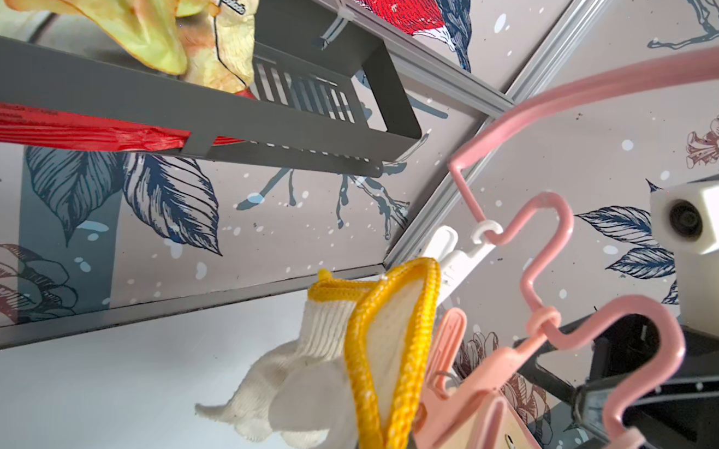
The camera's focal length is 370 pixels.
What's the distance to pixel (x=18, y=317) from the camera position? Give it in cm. 43.7 cm.
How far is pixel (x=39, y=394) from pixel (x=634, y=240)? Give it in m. 0.801 m.
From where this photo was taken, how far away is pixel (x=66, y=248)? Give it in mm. 430 mm.
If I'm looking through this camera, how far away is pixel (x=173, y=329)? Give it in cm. 50.4 cm.
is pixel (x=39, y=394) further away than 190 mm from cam Yep.
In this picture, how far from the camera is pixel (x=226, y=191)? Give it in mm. 516 mm.
